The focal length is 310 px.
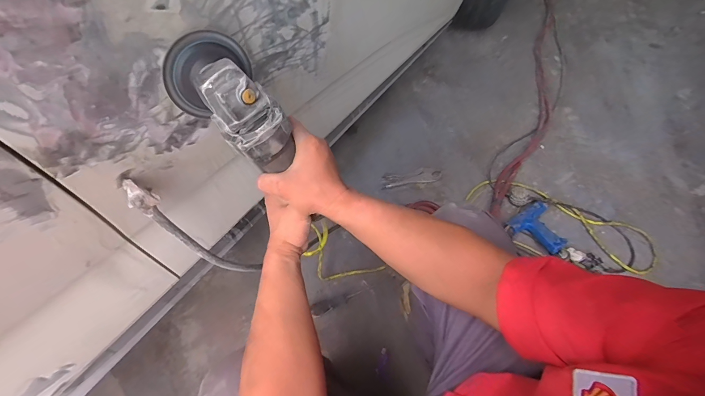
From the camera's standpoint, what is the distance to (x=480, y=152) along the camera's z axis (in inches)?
43.66

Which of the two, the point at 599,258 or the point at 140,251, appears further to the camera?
the point at 599,258

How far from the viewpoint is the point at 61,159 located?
286 millimetres

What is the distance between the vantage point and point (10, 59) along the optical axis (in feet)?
0.737

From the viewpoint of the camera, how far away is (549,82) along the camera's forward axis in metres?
1.335

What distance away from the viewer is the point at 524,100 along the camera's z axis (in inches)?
48.74

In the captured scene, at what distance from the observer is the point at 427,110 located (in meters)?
1.230

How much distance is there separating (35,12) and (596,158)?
146.8 cm

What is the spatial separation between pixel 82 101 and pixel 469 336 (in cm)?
52.0

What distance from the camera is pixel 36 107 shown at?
25.1 centimetres

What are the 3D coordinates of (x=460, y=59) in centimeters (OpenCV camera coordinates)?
(51.0, -65.4, 147.7)

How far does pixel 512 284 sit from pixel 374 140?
85.5cm

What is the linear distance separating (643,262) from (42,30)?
137.9 centimetres

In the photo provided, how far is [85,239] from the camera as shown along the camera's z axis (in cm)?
36.0

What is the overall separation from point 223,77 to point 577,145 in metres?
1.313

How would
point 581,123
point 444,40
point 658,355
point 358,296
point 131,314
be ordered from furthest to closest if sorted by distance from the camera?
1. point 444,40
2. point 581,123
3. point 358,296
4. point 131,314
5. point 658,355

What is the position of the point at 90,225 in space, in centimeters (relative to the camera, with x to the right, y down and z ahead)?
(-29.6, 3.2, 35.4)

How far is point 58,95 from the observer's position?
0.260m

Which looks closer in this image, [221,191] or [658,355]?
[658,355]

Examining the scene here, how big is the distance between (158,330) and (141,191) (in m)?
0.660

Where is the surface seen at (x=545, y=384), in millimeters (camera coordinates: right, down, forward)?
(161, 156, 263)

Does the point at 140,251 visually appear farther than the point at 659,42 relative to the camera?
No

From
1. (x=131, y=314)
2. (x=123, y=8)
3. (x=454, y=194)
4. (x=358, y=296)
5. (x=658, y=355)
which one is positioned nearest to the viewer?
(x=658, y=355)
